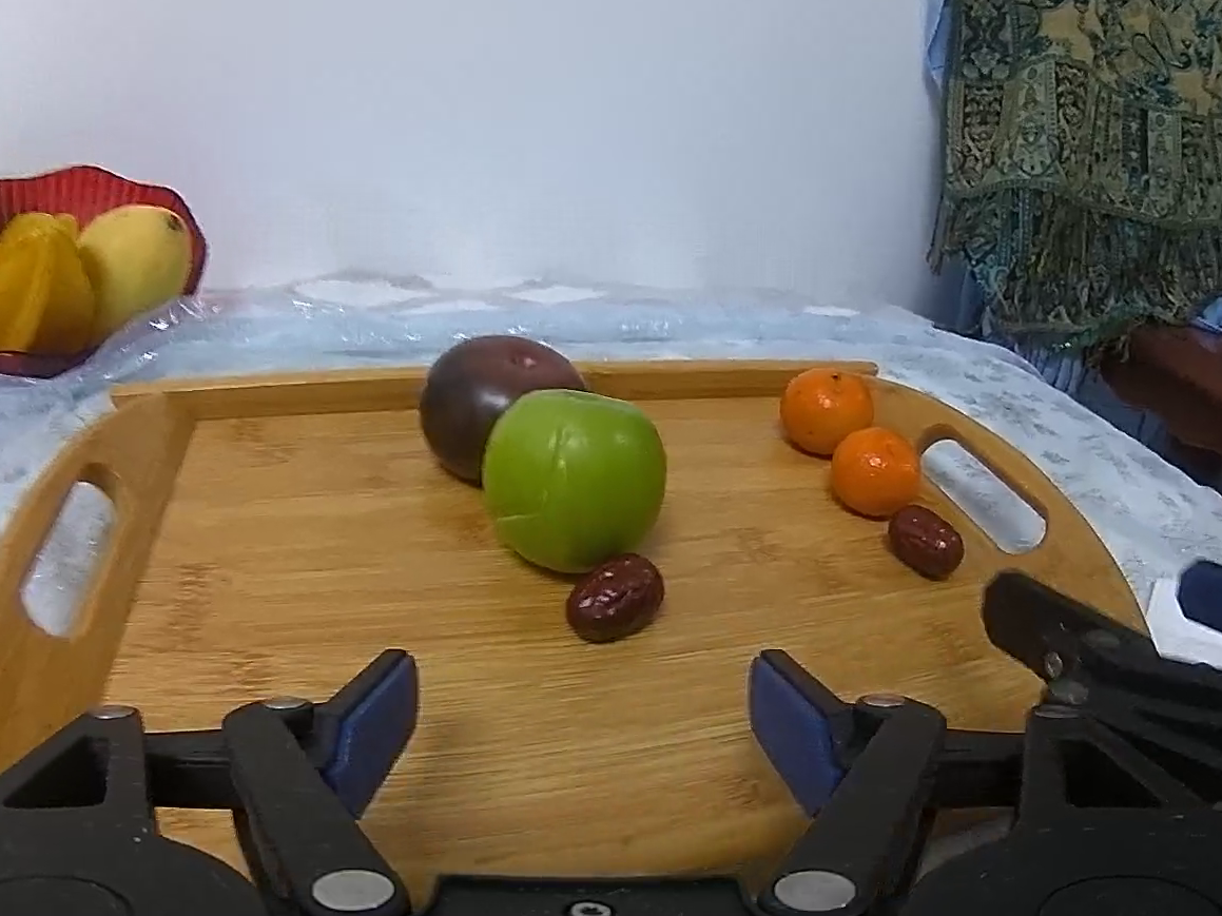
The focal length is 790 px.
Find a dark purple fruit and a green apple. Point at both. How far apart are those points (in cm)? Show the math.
Dark purple fruit: at (478, 376), depth ≈ 28.3 cm
Green apple: at (571, 467), depth ≈ 22.8 cm
Gap across the image ≈ 4.8 cm
Depth gap = 28.3 - 22.8 = 5.5 cm
Total distance = √(gap across the image² + depth gap²) = √(4.8² + 5.5²) = 7.3 cm
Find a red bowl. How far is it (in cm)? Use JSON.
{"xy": [79, 191], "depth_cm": 47.6}
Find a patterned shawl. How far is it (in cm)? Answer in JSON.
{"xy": [1117, 34], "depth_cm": 59.9}
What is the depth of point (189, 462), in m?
0.295
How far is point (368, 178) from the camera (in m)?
0.638
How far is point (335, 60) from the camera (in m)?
0.581
